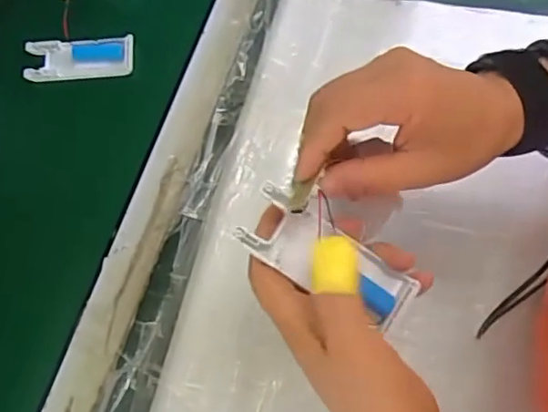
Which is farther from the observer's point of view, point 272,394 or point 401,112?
point 272,394

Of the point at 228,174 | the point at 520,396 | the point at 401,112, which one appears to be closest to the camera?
the point at 401,112

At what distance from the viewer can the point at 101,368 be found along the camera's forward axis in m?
0.48

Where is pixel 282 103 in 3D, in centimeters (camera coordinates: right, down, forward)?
(0.8, -9.6, 52.7)

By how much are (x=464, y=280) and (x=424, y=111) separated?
26.5 centimetres

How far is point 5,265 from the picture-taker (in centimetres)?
51.6

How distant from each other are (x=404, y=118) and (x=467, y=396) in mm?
286

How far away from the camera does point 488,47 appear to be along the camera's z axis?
1.771 ft

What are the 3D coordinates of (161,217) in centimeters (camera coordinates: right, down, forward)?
(-10.2, 1.0, 50.9)

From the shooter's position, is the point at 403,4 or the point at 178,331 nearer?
the point at 178,331

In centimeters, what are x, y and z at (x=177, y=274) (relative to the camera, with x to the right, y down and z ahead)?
(-8.5, 6.1, 49.6)

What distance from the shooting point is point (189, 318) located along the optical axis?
0.48 metres

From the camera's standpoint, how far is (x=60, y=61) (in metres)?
0.56

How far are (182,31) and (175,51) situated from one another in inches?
1.12

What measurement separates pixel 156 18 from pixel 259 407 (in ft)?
1.60

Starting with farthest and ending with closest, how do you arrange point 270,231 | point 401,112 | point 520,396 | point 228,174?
point 228,174, point 520,396, point 270,231, point 401,112

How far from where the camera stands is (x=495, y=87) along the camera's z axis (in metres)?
0.30

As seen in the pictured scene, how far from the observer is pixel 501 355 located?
0.47 meters

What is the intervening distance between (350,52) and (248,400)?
33.1 centimetres

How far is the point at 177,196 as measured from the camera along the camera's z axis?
1.679 feet

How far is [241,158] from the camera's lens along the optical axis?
515 mm

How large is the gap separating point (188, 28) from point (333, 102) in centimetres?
49.7

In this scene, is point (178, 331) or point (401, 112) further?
point (178, 331)
